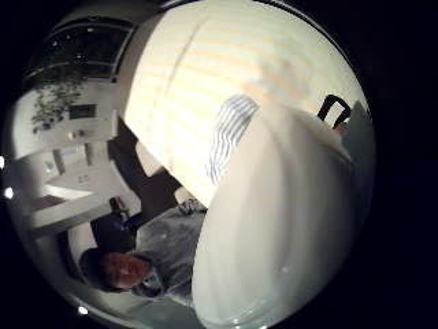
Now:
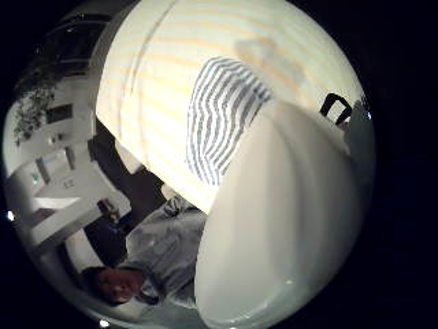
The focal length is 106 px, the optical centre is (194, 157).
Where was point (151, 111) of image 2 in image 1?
[179, 128]
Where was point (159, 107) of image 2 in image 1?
[186, 126]
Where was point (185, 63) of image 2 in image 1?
[208, 95]
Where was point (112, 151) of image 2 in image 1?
[131, 153]
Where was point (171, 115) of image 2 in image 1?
[195, 134]
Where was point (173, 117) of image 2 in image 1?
[196, 135]
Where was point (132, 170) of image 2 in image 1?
[149, 173]
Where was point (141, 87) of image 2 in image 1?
[171, 107]
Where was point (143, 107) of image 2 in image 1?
[172, 124]
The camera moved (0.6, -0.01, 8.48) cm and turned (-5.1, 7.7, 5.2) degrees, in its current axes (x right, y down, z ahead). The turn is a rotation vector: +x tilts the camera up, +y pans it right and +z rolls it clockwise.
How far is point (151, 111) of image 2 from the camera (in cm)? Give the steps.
Match in image 1: (179, 128)
Lens distortion: too large to triangulate
Depth by eye: about 27.7 cm
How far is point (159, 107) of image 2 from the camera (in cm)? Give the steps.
Match in image 1: (186, 126)
Lens distortion: too large to triangulate
Depth by eye: about 26.1 cm
